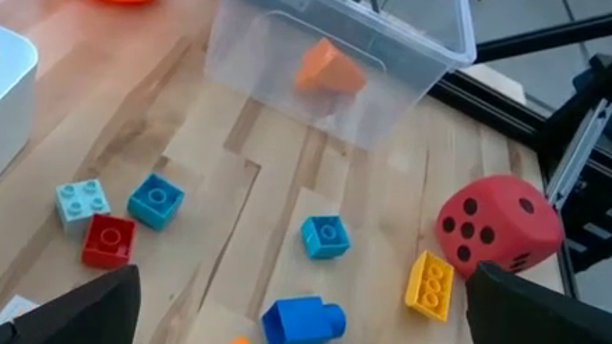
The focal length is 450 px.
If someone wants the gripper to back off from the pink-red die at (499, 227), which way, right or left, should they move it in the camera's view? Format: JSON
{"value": "left"}
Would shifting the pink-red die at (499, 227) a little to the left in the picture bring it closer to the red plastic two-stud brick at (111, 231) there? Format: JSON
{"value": "yes"}
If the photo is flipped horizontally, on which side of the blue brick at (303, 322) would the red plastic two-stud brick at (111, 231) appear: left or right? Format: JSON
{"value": "right"}
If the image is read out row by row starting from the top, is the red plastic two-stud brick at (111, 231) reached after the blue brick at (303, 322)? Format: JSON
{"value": "no"}
